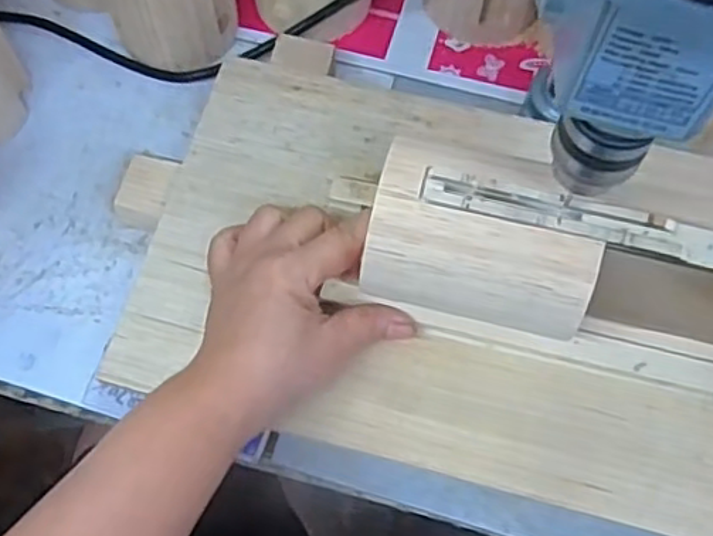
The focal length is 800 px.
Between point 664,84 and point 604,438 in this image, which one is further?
point 604,438

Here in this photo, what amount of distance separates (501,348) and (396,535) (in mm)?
691

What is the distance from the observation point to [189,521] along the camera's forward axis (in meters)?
0.338

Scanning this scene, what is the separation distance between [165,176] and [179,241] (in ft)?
0.150

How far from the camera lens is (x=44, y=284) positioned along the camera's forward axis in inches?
17.96

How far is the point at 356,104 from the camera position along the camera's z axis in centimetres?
47.0

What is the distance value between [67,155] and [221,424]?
239 mm

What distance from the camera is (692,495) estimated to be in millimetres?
379

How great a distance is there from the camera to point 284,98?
472 mm

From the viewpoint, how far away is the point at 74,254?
465mm

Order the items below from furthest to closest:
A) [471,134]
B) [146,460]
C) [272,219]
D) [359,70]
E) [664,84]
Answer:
[359,70]
[471,134]
[272,219]
[146,460]
[664,84]

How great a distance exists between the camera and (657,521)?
37.6cm

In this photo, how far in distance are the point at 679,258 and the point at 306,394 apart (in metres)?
0.175

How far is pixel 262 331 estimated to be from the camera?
1.168ft

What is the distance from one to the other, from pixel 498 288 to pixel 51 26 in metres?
0.364

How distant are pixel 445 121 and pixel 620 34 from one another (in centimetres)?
24.9

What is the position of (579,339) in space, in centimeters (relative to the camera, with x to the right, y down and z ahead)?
(11.1, 3.6, 40.1)

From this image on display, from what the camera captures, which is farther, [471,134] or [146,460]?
[471,134]

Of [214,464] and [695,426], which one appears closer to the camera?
[214,464]

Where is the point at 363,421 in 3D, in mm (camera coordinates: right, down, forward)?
(3, 76, 393)

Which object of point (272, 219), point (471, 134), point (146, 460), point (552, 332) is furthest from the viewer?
point (471, 134)

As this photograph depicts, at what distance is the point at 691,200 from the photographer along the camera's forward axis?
459 millimetres

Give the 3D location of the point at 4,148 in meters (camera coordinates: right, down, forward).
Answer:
(-0.222, -0.075, 0.493)
